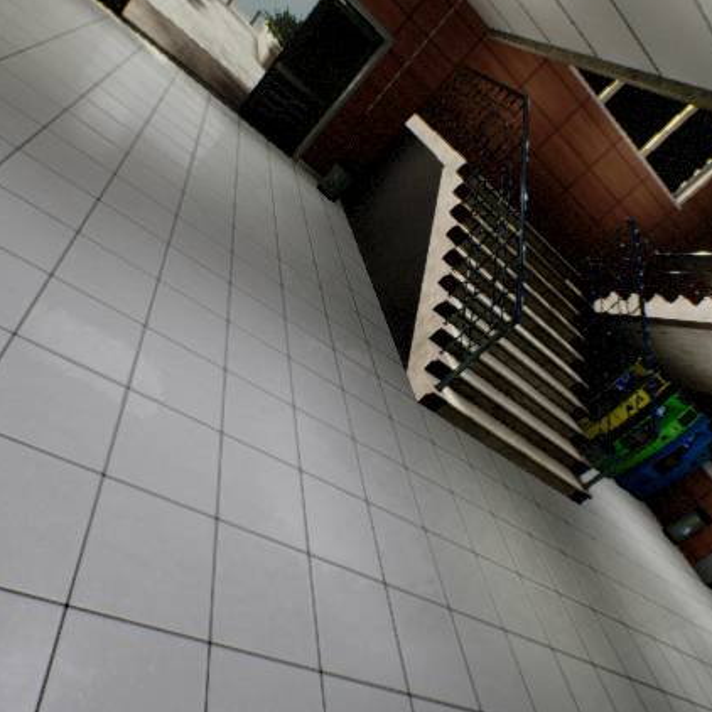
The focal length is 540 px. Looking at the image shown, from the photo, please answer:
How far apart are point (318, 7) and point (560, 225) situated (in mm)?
5531

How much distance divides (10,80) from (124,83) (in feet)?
5.89

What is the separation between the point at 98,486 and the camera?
1986 millimetres

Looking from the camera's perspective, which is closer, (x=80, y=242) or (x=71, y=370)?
(x=71, y=370)

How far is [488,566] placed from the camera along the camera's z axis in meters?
3.71

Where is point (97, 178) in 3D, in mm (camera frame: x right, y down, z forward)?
(-1738, -1200, 3516)

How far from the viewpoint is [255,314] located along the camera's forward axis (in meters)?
3.80

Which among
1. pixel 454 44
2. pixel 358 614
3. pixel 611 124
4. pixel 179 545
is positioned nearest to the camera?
pixel 179 545

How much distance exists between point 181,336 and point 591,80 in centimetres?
842

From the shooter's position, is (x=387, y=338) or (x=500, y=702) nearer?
(x=500, y=702)

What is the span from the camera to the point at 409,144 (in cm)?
799

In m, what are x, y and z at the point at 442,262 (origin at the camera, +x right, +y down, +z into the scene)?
(0.90, -1.00, 5.62)

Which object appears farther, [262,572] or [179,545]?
[262,572]

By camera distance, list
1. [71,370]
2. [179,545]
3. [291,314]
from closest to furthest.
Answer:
1. [179,545]
2. [71,370]
3. [291,314]

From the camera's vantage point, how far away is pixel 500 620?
3.35 metres

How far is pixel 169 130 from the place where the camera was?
5179 millimetres

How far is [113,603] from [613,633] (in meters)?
4.09

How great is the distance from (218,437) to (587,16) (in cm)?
474

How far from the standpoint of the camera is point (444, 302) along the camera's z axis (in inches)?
209

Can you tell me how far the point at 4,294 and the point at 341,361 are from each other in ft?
8.12

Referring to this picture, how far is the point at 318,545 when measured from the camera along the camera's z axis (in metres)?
2.63

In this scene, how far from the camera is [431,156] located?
7.25m

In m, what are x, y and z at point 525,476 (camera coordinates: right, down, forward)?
(1.71, 1.20, 5.58)
